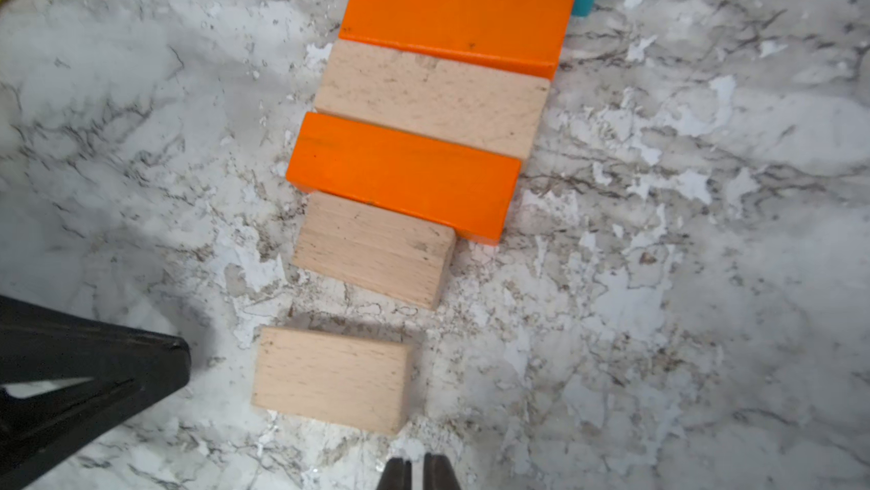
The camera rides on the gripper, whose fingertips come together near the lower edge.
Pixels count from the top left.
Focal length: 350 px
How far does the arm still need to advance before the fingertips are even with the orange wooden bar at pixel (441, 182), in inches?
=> 2.6
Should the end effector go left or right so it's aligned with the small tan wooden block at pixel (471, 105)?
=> right
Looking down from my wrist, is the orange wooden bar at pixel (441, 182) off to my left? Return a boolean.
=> false
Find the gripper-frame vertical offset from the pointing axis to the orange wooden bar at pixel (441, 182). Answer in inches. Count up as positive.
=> 2.5
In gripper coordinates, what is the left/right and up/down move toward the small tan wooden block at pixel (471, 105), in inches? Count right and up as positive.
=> (0.9, 3.4)
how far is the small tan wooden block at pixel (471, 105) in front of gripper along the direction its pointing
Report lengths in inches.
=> 3.1
